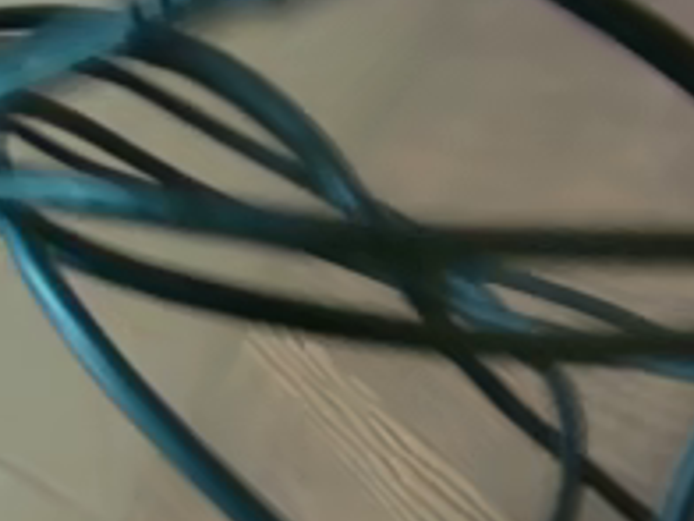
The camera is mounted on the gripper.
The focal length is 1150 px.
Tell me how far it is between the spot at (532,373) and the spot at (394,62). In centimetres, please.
43.9

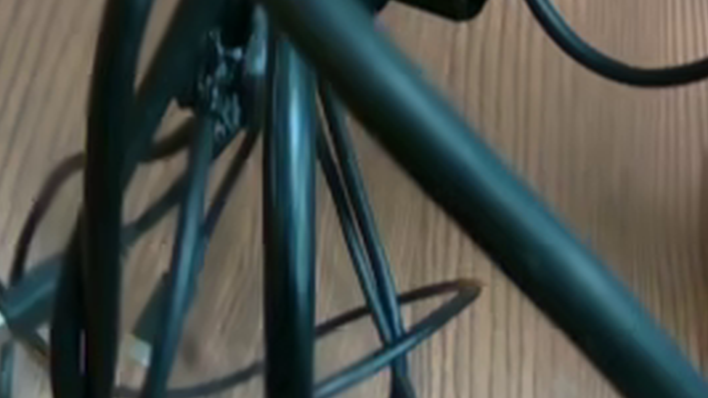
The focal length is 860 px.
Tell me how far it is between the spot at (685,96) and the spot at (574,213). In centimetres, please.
14.5

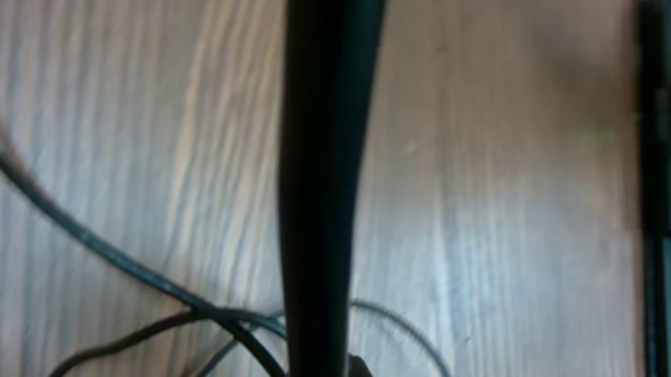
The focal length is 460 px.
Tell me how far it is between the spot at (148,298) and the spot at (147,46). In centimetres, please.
13.2

